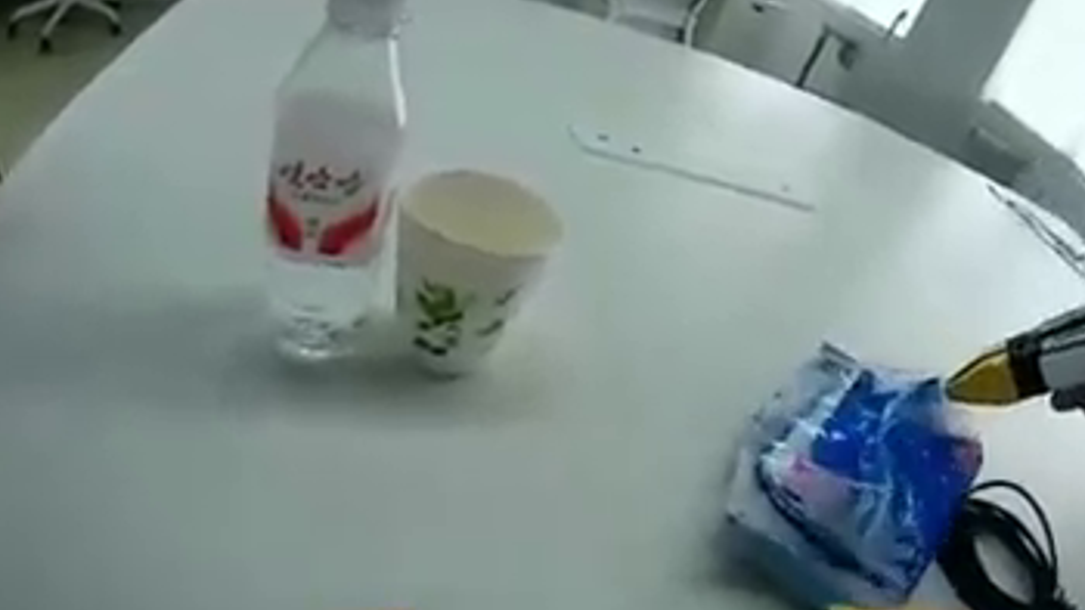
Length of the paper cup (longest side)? 9.1cm
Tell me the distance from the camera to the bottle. 20.8cm
